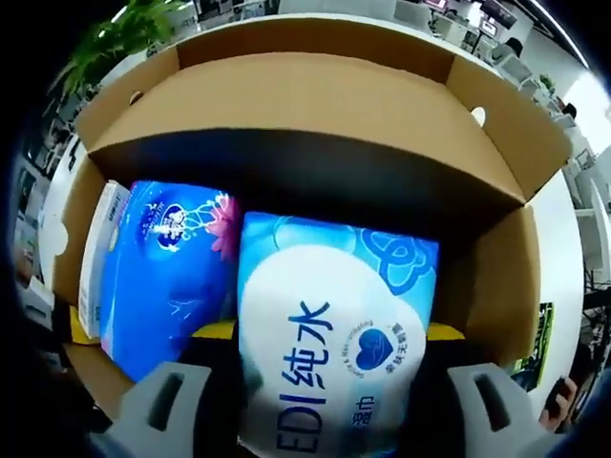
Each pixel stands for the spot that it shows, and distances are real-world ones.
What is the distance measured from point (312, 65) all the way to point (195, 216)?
0.115m

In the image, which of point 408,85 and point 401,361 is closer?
point 401,361

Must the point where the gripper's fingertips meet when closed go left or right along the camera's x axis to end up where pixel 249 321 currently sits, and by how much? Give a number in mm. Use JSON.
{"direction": "left", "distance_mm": 37}

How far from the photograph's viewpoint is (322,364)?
6.6 centimetres

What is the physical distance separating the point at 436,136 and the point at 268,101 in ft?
0.224

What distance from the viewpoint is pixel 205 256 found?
78 millimetres

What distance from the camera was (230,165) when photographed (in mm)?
78

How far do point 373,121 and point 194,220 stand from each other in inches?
3.33

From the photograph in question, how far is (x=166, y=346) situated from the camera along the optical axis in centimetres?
6.3

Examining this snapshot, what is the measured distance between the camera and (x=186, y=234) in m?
0.077

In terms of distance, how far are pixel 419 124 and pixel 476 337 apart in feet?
0.328

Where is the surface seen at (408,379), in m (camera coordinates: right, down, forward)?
(0.039, 0.064, 0.065)

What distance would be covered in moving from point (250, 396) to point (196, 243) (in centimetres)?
7.2

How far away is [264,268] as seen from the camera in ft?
0.235

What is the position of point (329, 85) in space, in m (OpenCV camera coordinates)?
(0.005, -0.070, 0.077)

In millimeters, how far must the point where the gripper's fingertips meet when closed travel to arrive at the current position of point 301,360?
65

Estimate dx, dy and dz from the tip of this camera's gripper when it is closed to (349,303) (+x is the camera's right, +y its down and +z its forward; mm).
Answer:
(0, -30, -60)

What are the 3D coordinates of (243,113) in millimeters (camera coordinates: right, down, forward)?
(-28, -46, 63)

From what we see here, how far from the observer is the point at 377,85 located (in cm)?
8.3

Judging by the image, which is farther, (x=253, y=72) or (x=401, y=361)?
(x=253, y=72)

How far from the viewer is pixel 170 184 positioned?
84 mm

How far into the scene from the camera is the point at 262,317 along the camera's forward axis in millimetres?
68
